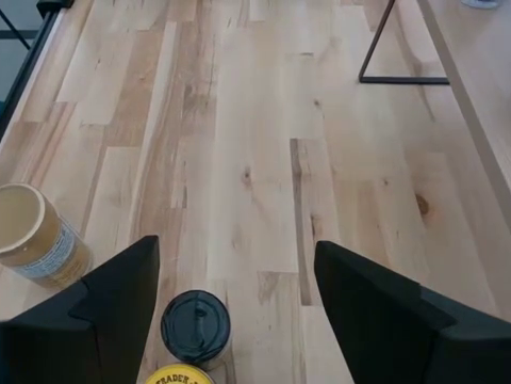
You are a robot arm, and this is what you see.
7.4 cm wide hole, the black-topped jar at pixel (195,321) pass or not Yes.
